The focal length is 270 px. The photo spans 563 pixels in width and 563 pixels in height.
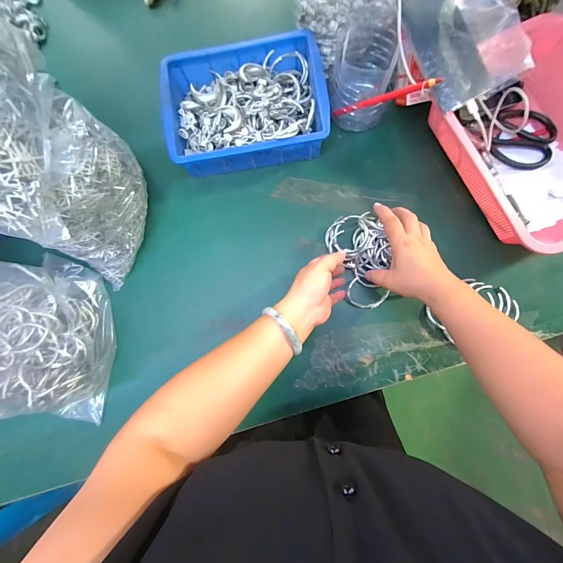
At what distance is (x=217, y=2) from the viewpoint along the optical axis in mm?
533

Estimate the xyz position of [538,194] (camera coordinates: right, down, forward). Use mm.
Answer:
(386, -132, 413)

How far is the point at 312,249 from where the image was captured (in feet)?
1.47

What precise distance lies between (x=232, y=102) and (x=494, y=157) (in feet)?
1.34

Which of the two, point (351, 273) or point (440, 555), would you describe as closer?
point (440, 555)

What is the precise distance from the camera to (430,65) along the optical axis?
0.36m

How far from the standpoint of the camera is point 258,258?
45.8 centimetres

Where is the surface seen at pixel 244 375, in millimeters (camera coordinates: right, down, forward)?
(-39, 98, 288)

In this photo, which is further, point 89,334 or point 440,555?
point 89,334

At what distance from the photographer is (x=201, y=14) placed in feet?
1.77

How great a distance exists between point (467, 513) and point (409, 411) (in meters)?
1.03

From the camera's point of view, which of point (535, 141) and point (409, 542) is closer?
point (409, 542)

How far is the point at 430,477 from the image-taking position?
211mm

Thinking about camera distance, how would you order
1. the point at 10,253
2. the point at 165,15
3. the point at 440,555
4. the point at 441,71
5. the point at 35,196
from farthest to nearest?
1. the point at 165,15
2. the point at 10,253
3. the point at 441,71
4. the point at 35,196
5. the point at 440,555

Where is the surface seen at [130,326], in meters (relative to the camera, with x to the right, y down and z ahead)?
(-0.251, 0.074, 0.456)

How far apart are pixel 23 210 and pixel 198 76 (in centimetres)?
34.4

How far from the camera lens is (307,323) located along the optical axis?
0.33 meters

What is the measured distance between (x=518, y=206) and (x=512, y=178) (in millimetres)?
46

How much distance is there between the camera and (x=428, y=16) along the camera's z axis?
0.36 m

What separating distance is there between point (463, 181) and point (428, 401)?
0.89m

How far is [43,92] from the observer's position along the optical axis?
28.1 centimetres

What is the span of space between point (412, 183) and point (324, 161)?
0.486 ft

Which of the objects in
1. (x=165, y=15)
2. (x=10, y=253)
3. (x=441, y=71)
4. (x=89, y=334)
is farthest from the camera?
(x=165, y=15)
